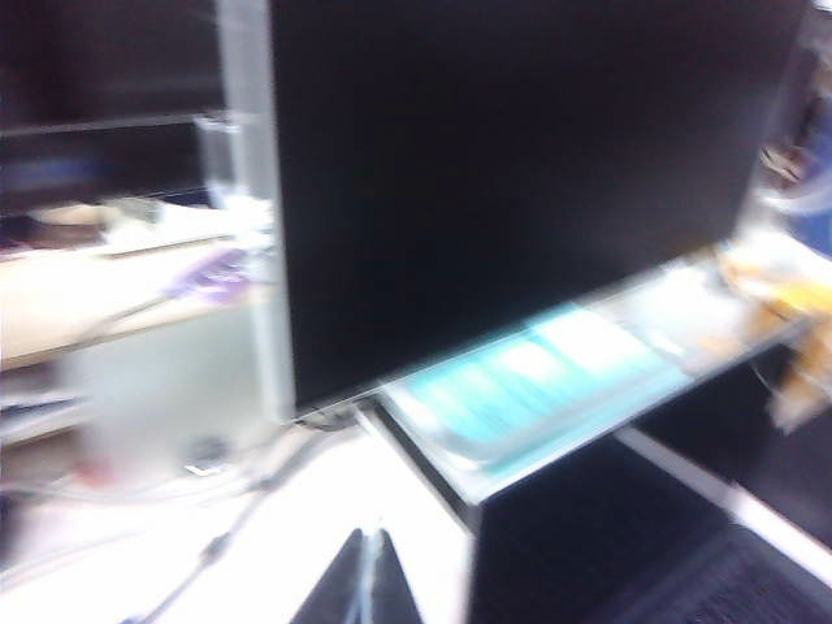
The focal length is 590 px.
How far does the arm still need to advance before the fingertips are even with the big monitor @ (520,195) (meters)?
Approx. 0.35 m
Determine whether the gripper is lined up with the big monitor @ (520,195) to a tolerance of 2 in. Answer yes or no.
No
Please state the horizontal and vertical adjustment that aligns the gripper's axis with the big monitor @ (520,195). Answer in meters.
Right by 0.07 m and down by 0.05 m
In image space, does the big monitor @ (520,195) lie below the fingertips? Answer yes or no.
No
